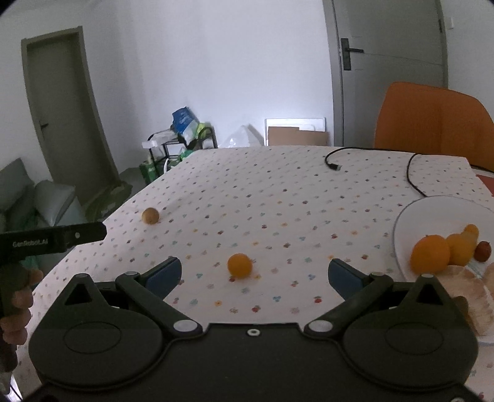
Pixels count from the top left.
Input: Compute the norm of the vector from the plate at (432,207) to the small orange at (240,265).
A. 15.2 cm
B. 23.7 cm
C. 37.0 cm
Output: B.
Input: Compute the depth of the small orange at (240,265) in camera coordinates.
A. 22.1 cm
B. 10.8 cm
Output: A.
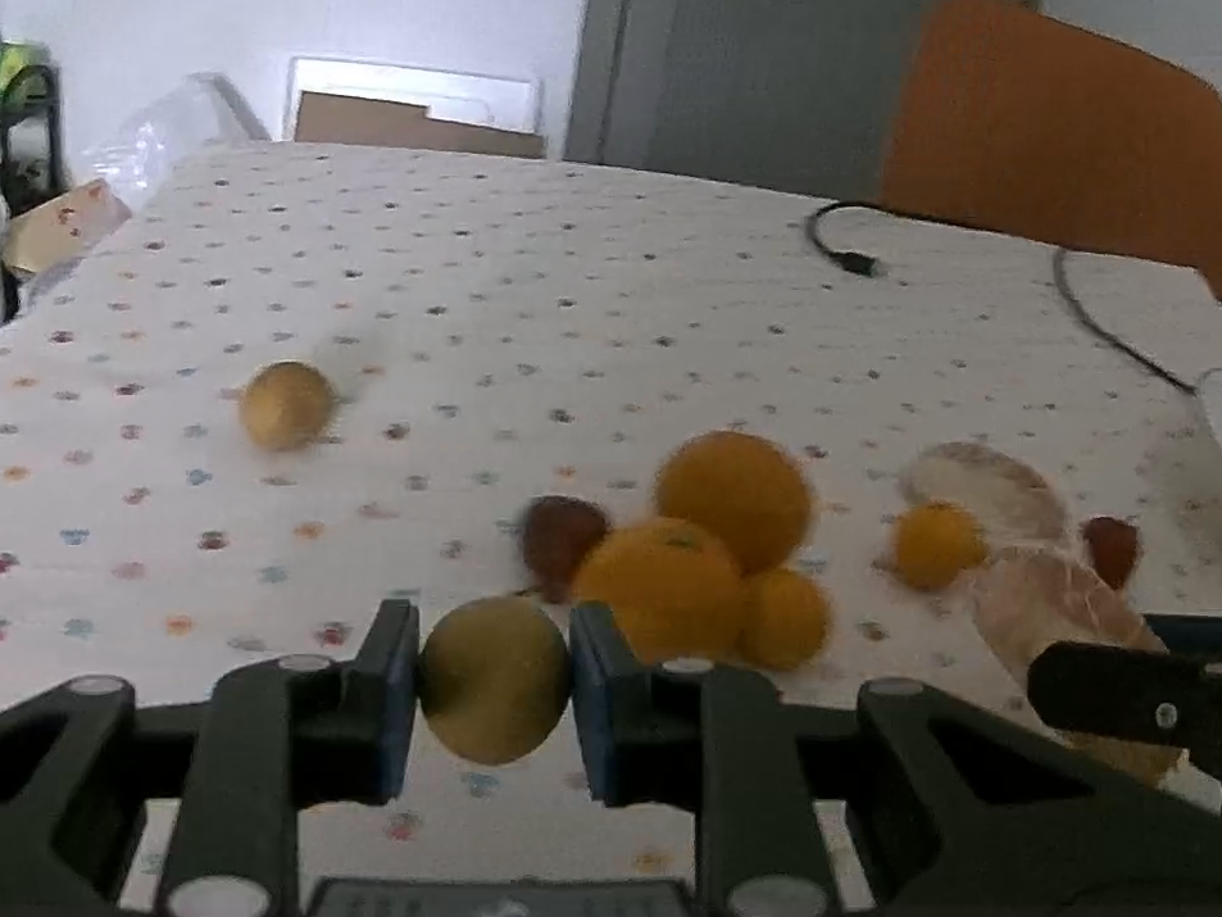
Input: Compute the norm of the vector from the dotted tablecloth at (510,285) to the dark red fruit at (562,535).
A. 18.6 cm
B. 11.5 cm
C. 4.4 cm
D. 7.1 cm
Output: A.
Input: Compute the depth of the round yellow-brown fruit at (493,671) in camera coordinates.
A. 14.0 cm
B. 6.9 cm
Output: A.
